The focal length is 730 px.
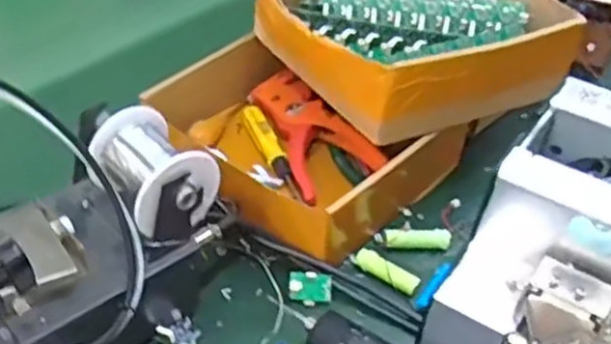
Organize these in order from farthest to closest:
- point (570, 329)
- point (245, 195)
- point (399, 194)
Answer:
point (399, 194) → point (245, 195) → point (570, 329)

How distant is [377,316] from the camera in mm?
531

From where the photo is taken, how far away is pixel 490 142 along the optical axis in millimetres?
688

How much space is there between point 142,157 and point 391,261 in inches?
8.37

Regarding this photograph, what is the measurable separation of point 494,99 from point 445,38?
3.19 inches

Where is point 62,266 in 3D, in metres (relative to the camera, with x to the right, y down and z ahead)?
(-0.150, 0.058, 0.434)

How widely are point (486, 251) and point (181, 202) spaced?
0.195 m

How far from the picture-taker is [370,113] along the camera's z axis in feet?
1.821

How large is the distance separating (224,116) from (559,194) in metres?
0.343

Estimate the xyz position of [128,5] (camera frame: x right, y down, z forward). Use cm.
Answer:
(-24.1, -22.8, 98.4)

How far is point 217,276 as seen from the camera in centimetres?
54.9

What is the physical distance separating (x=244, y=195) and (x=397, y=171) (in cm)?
15.1

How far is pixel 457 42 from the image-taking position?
605mm

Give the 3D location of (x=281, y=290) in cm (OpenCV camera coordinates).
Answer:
(-1.8, 8.6, 52.8)

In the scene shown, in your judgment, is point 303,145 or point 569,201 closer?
point 569,201

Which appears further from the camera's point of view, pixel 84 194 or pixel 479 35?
pixel 479 35

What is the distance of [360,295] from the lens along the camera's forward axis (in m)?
0.539

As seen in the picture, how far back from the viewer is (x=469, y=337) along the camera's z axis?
453mm

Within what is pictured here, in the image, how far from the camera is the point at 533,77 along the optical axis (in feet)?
2.115

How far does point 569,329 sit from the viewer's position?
16.86 inches

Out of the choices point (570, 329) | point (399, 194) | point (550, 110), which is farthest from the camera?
point (399, 194)

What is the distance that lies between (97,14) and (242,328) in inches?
24.01
